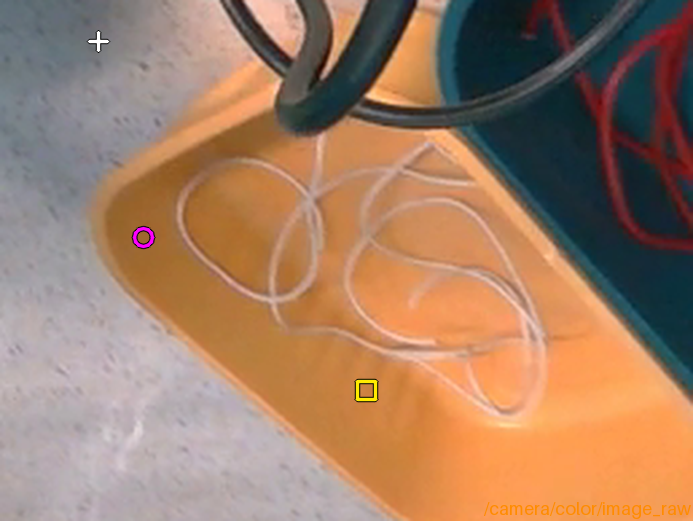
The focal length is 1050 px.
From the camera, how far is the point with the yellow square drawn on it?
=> 0.47 m
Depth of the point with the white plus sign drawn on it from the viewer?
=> 0.40 m
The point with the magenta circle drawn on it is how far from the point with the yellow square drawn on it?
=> 0.13 m
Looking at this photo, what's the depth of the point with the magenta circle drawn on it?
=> 0.40 m
